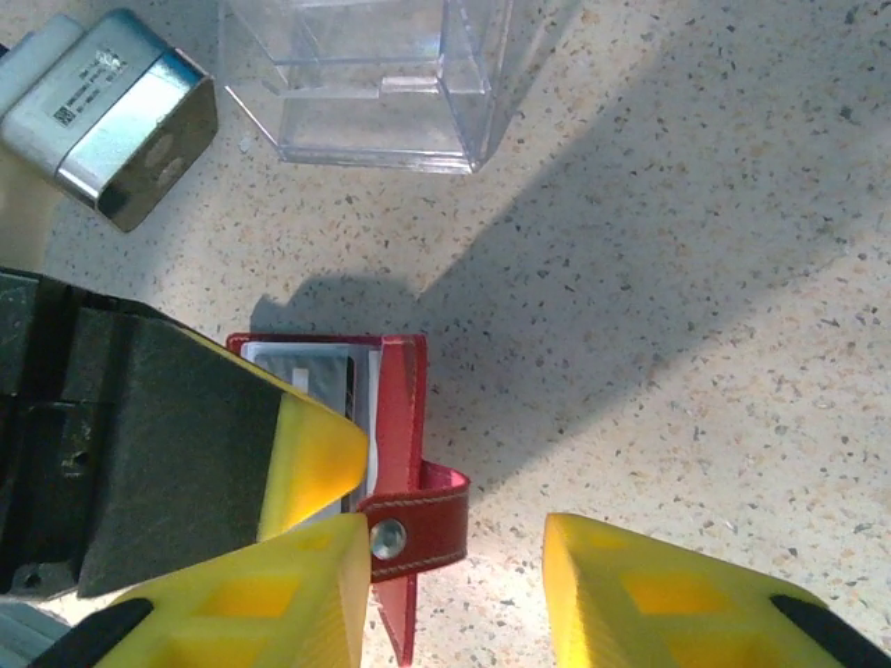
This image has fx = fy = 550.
Suppose the grey block near <119, 112> gets nudged to the left in the picture; would it end up more centred?
no

Which edge of the grey block near <119, 112>, right or left as the camera sees it, should a person grab to hold it at the end nearest the gripper?
right

Picture a shutter sliding up over the image from the bottom. Which gets covered first: the grey block near <119, 112> or the pale card near <309, 373>?
the pale card

Which would a lidar pulse from the camera bounce back from later: the pale card near <309, 373> or the grey block near <119, 112>?
the pale card

